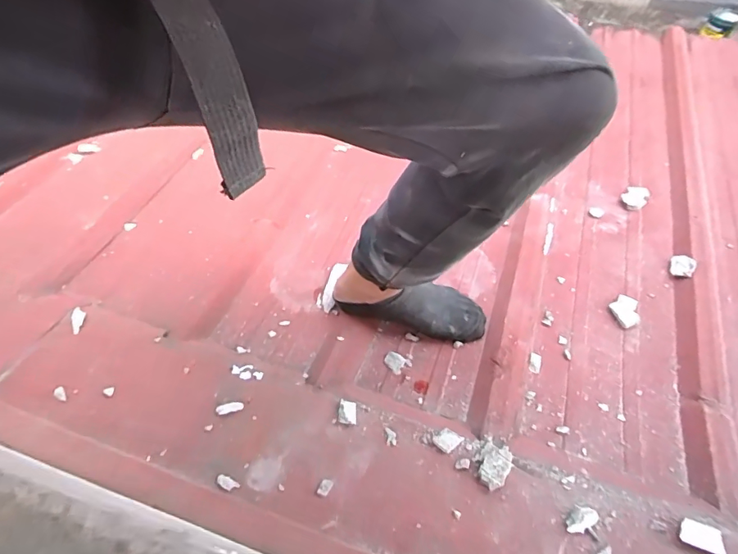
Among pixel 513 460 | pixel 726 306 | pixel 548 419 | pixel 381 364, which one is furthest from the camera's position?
pixel 726 306

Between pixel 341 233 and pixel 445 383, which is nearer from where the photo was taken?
pixel 445 383

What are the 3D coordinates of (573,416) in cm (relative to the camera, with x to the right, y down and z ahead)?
(29.4, 20.1, 67.2)

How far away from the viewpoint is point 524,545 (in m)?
0.543

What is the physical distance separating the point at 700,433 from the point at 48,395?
920 millimetres

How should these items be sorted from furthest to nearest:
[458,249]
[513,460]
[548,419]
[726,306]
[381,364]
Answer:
[726,306], [381,364], [548,419], [513,460], [458,249]

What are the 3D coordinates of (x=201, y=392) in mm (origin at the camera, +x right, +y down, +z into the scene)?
(-237, 163, 664)

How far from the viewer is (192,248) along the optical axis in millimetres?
930

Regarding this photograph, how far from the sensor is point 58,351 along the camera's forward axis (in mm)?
708

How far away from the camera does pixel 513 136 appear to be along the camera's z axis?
390mm

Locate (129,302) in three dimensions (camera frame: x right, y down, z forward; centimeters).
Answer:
(-42.1, 4.5, 82.4)

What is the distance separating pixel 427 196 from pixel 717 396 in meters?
0.562

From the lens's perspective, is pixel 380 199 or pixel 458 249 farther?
pixel 380 199

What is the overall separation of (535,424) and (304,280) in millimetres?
458

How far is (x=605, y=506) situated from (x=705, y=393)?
0.280 m

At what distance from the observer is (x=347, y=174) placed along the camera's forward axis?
1035 millimetres

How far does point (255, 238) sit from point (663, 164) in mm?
916

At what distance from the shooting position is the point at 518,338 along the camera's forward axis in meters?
0.730

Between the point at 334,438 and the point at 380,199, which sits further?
the point at 380,199

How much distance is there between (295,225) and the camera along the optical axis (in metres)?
0.960

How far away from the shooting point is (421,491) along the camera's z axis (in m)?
0.584

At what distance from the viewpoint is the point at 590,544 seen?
0.546 m

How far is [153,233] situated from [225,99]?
0.827 meters
